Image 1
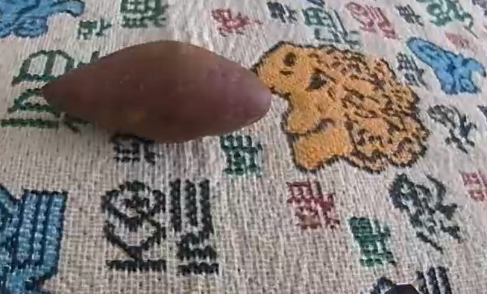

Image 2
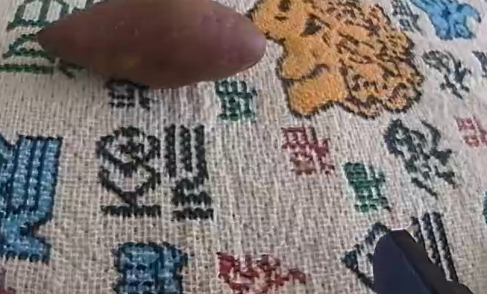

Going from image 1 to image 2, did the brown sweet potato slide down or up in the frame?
up
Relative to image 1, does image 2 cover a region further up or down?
down
